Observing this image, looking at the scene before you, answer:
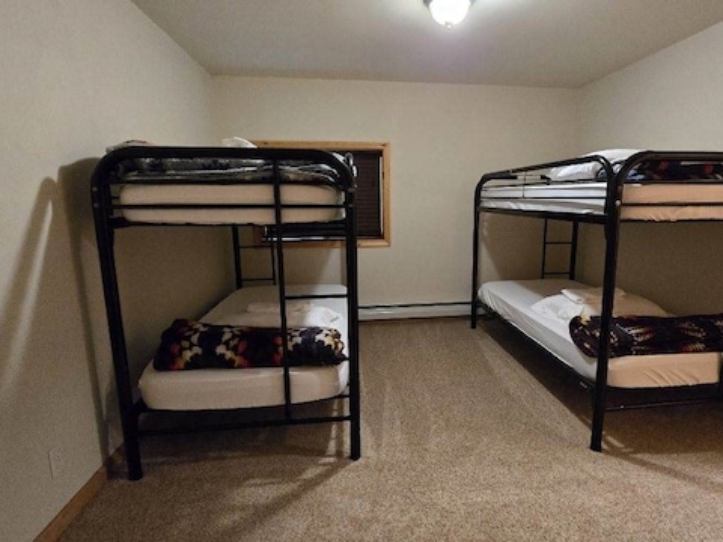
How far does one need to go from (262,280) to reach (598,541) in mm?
3048

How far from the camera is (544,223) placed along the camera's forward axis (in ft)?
11.9

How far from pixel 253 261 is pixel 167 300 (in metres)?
1.33

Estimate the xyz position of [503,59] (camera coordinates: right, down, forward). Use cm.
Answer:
(102, -151, 276)

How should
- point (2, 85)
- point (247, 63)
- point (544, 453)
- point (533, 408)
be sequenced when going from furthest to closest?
1. point (247, 63)
2. point (533, 408)
3. point (544, 453)
4. point (2, 85)

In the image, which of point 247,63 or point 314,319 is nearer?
point 314,319

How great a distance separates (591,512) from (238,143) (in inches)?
79.8

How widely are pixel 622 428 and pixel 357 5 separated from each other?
2.50 m

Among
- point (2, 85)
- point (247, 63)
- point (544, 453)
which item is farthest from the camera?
point (247, 63)

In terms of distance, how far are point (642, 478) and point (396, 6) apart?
2447 mm

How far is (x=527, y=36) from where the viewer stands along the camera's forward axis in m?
2.34

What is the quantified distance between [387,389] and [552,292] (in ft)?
4.95

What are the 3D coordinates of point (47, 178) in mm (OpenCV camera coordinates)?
(-1070, -320, 1511)

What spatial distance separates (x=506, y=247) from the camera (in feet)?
12.2

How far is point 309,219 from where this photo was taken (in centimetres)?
159

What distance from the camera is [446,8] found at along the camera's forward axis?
183 centimetres

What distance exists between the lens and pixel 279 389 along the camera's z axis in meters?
1.72

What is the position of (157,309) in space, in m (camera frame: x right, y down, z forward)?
(-1.06, 0.20, 2.25)

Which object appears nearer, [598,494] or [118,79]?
[598,494]

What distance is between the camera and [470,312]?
3731 millimetres

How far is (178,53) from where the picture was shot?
8.86 ft

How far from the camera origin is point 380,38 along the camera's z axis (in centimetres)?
246

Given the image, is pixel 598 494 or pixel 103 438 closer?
pixel 598 494
